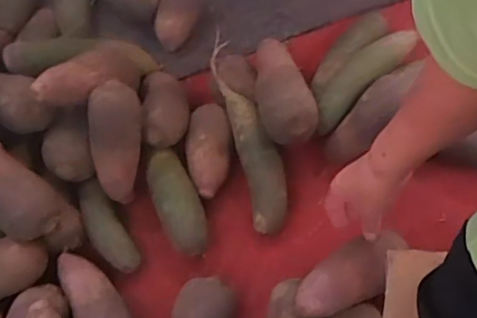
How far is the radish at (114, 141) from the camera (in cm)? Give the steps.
Edge pixels: (114, 80), (114, 200)
True size: about 15.2 cm
Size in the image = 200 - 80 = 120 px
Focal length: about 530 px
Distance = focal length * true size / size in the image = 530 * 15.2 / 120 = 67.1 cm
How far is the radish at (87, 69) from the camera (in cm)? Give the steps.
Edge pixels: (31, 88), (154, 60)
True size: about 17.2 cm
Size in the image = sqrt((154 - 31)^2 + (88 - 60)^2) = 126 px
Distance = focal length * true size / size in the image = 530 * 17.2 / 126 = 72.3 cm
